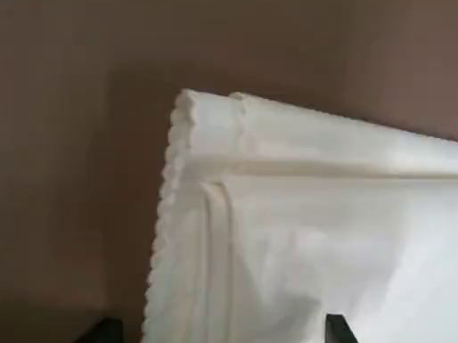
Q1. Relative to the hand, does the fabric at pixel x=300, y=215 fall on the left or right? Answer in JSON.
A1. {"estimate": "right"}

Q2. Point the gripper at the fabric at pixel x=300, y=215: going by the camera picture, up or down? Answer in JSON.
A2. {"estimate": "up"}

